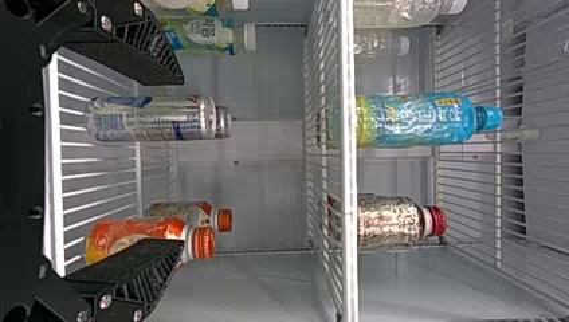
**Question:** Measure the surface at 228,176 to the surface at 349,208, straight line. Use cm.
**Answer:** 38.5 centimetres

**Question:** Would you say the surface at 235,165 is behind the surface at 165,79, depth-wise, from the camera's view? Write 1 for yes and 0 for no.
**Answer:** 1

**Question:** Is the surface at 349,208 in excess of 20 centimetres from the lens? Write 1 for yes and 0 for no.
**Answer:** 1

